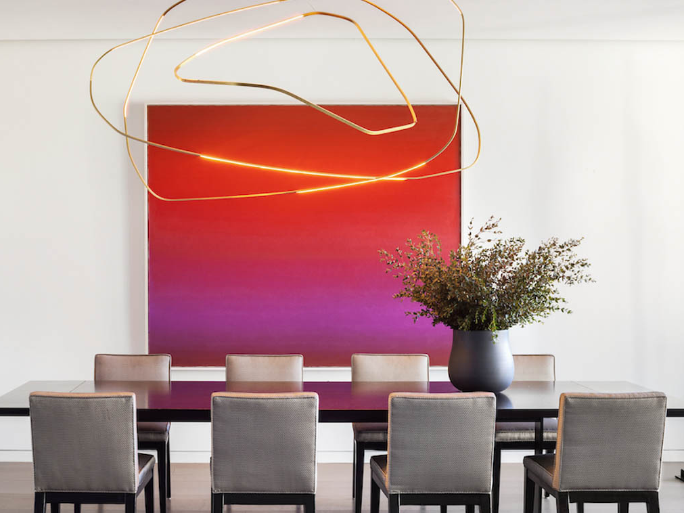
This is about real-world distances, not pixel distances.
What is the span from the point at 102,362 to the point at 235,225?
1459 millimetres

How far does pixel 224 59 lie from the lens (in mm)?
4979

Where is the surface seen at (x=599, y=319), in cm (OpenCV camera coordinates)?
(183, 46, 520)

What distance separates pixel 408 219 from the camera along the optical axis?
508 centimetres

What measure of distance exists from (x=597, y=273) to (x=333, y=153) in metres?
2.09

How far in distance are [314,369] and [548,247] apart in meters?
2.24

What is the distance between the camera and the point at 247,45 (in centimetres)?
499

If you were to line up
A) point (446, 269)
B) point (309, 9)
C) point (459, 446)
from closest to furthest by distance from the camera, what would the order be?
point (459, 446), point (446, 269), point (309, 9)

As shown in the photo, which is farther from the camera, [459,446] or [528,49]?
[528,49]

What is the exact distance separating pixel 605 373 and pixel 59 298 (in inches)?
156

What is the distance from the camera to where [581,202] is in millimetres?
5213

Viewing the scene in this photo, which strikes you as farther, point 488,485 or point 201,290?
point 201,290

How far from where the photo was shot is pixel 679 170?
5273 millimetres

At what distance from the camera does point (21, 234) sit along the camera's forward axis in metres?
4.82

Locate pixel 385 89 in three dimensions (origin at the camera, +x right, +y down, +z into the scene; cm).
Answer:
(31, -120, 511)

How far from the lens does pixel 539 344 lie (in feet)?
16.9

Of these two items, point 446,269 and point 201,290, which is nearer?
point 446,269

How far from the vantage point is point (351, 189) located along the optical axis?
504 cm

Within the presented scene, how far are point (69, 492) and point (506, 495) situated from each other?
2.64 m

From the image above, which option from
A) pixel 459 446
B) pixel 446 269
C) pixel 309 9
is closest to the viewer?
pixel 459 446

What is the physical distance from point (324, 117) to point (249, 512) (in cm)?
274

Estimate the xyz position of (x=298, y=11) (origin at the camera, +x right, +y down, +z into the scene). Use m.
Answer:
(-0.28, -1.56, 4.47)

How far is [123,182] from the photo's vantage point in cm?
490
